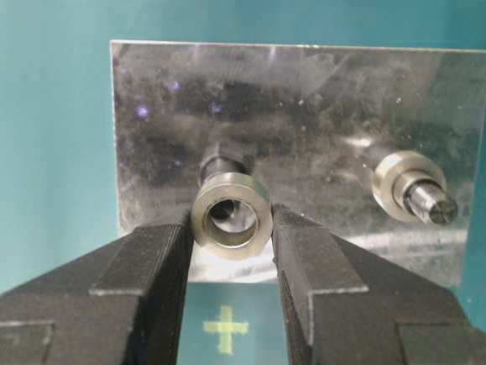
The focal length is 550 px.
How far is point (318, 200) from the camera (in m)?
0.225
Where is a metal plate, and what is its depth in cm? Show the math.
Pixel: (304, 108)
Edge pixels: (117, 155), (475, 168)
Size in the image = sqrt((475 - 117)**2 + (168 - 155)**2) = 358 px
Actual size ~ 14.5 cm
Distance = focal length * actual size / size in the image = 550 * 14.5 / 358 = 22.3 cm
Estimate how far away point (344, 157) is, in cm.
22.0
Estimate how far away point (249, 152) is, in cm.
21.9
